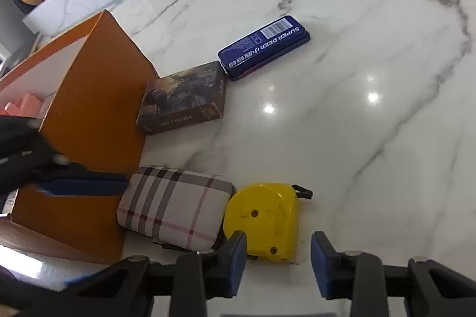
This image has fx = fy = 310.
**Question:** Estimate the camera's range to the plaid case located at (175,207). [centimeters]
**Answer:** About 22 cm.

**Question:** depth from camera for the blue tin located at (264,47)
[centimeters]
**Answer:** The camera is 29 cm from the blue tin located at (264,47).

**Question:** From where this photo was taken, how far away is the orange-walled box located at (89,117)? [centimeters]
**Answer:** The camera is 22 cm from the orange-walled box located at (89,117).

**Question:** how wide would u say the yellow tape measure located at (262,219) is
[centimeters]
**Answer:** I'd say 5 cm.

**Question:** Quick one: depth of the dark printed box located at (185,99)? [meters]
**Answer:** That's 0.27 m.

